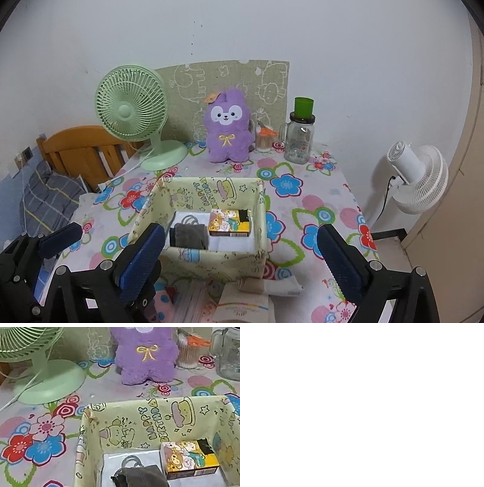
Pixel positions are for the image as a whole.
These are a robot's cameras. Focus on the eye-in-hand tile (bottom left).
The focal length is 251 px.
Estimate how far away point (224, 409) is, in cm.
33.0
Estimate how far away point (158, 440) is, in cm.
36.0
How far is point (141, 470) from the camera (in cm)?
30.2
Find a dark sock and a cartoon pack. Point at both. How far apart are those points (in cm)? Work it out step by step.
Dark sock: pixel (141, 482), depth ≈ 28.8 cm
Cartoon pack: pixel (188, 459), depth ≈ 33.0 cm
Gap in the image plane ≈ 6.7 cm
Depth gap = 33.0 − 28.8 = 4.2 cm
Straight-line distance = √(gap in the image plane² + depth gap²) = √(6.7² + 4.2²) = 7.9 cm
